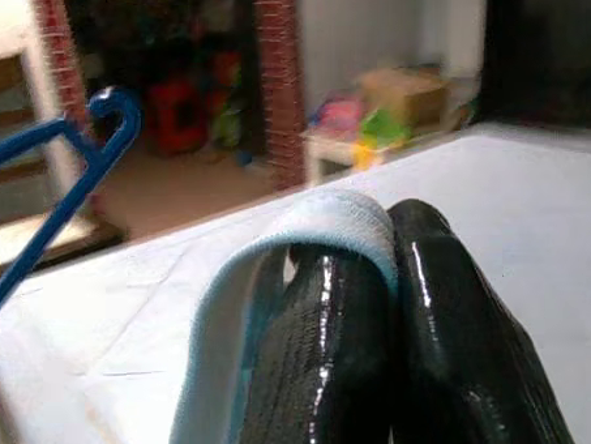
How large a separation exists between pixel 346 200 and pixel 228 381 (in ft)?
0.133

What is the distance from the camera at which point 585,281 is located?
1.276ft

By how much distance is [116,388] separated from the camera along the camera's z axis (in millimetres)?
337

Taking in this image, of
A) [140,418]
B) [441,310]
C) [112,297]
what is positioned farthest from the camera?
[112,297]

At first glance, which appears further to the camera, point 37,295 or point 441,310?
point 37,295

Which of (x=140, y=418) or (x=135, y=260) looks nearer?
(x=140, y=418)

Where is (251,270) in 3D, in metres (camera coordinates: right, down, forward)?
(-0.007, 0.008, 0.086)

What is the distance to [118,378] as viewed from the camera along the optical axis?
1.136ft

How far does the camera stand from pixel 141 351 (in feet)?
1.212

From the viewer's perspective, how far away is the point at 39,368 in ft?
1.161

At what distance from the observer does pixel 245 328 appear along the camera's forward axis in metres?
0.094

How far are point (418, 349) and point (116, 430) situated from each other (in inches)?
11.22

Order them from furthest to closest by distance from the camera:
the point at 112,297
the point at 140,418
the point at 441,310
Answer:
the point at 112,297, the point at 140,418, the point at 441,310

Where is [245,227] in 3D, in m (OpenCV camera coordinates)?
(-0.050, 0.006, 0.550)

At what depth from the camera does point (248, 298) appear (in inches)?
3.53

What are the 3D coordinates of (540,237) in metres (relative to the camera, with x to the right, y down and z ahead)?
(0.217, 0.013, 0.456)

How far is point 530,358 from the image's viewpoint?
0.204ft

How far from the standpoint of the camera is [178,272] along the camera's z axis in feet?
1.520

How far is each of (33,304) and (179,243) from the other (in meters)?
0.135

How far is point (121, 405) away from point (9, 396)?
0.218 feet
